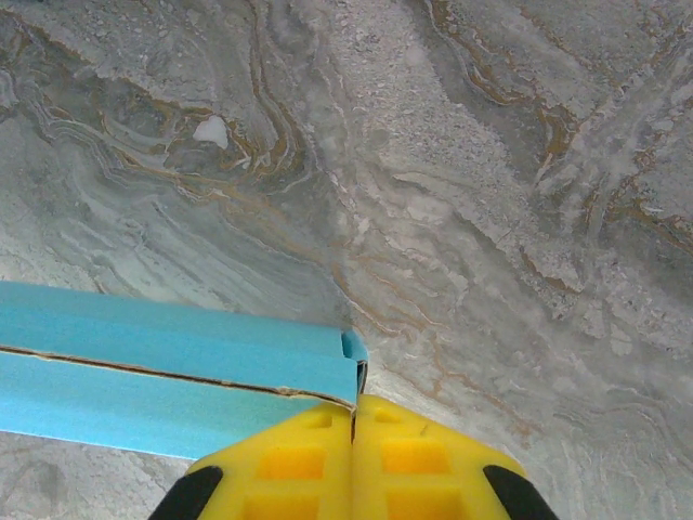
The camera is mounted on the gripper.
In this image, the box at pixel x=135, y=374 sits on the gripper's left.
For the arm to point straight at the box at pixel x=135, y=374, its up/down shift in the gripper's own frame is 8 mm up.
Depth-wise, along the approach, the box at pixel x=135, y=374 lies in front of the fingers by 6 mm.
